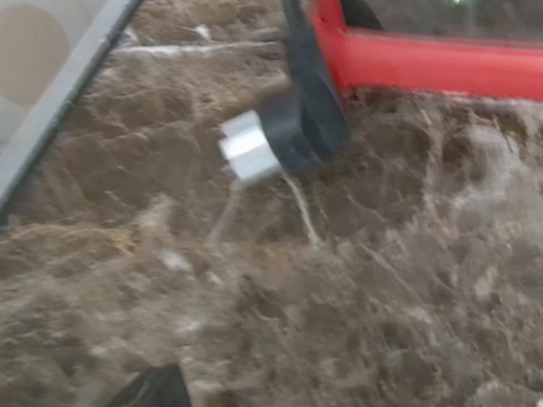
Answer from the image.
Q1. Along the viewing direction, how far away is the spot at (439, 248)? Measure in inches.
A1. About 7.7 in.

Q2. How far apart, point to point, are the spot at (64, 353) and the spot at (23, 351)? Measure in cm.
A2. I get 1.7 cm.

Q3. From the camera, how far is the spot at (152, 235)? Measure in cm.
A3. The camera is 24.4 cm from the spot at (152, 235).

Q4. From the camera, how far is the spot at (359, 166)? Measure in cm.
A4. Close to 22.3 cm.

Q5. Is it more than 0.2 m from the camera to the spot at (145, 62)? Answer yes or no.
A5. Yes.

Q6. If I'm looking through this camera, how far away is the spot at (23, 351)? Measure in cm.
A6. I'd estimate 23.9 cm.

